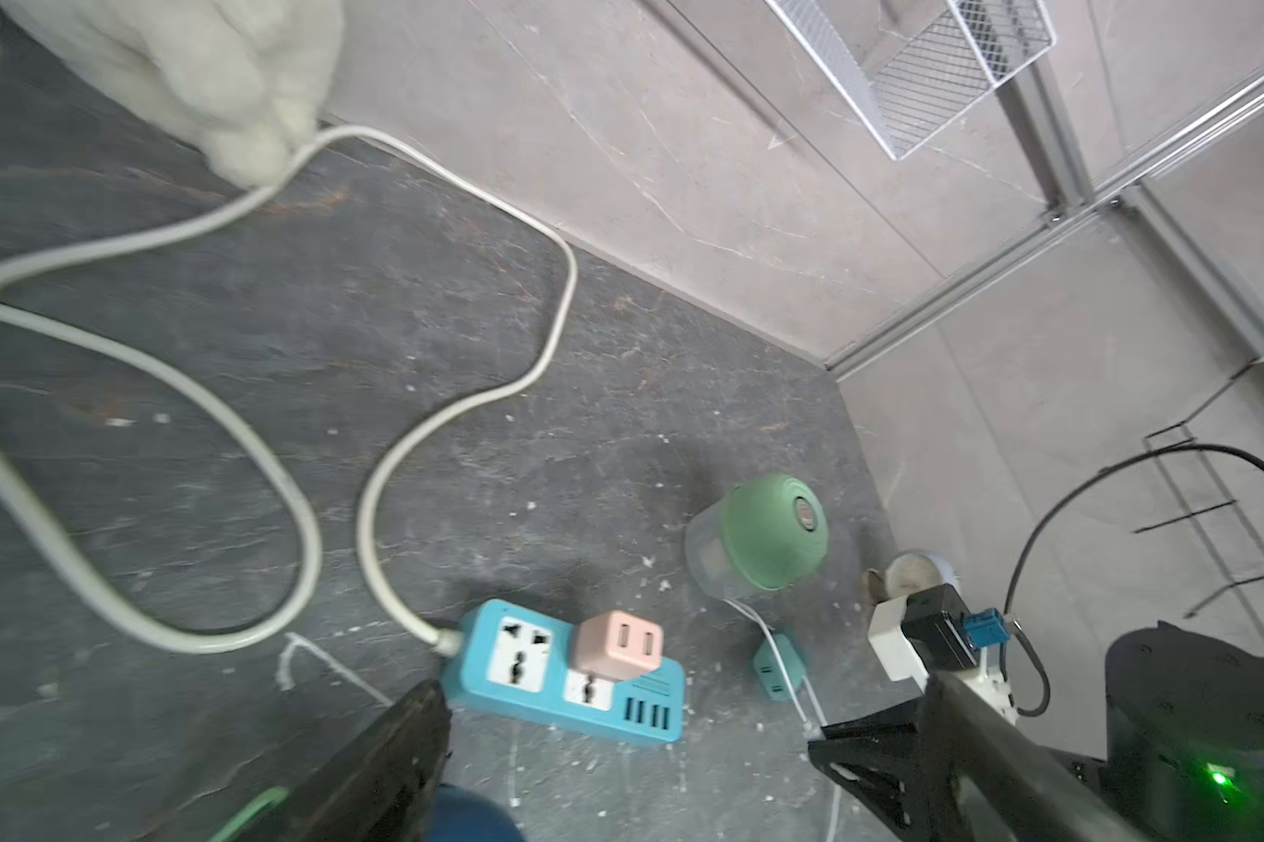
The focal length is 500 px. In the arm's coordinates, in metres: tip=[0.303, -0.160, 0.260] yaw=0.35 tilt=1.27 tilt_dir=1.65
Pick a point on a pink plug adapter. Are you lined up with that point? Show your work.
Pink plug adapter: pixel (615, 640)
Where the gripper would land if lowered vertically: (346, 811)
Error right in the picture ≈ 0.094 m
Error up in the picture ≈ 0.075 m
Picture right, in the arm's axes = (cos(yaw), sin(yaw)) = (cos(0.35), sin(0.35)) = (0.939, 0.343)
Picture up, in the arm's axes = (-sin(yaw), cos(yaw)) = (-0.343, 0.939)
Move = error right × picture right + error up × picture up = 0.094 × (0.939, 0.343) + 0.075 × (-0.343, 0.939) = (0.063, 0.103) m
Goal = tip + move = (0.303, -0.160) + (0.063, 0.103) = (0.366, -0.057) m
Distance to move = √(0.063² + 0.103²) = 0.121 m
Lined up (within 0.02 m)? 0.121 ≥ 0.02, so no
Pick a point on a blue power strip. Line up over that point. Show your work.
Blue power strip: pixel (511, 674)
Where the gripper would land if lowered vertically: (346, 811)
Error right in the picture ≈ 0.054 m
Error up in the picture ≈ 0.059 m
Picture right, in the arm's axes = (cos(yaw), sin(yaw)) = (cos(0.35), sin(0.35)) = (0.939, 0.343)
Picture up, in the arm's axes = (-sin(yaw), cos(yaw)) = (-0.343, 0.939)
Move = error right × picture right + error up × picture up = 0.054 × (0.939, 0.343) + 0.059 × (-0.343, 0.939) = (0.030, 0.074) m
Goal = tip + move = (0.303, -0.160) + (0.030, 0.074) = (0.333, -0.086) m
Distance to move = √(0.030² + 0.074²) = 0.080 m
Lined up before moving (within 0.02 m)? 0.080 ≥ 0.02, so no
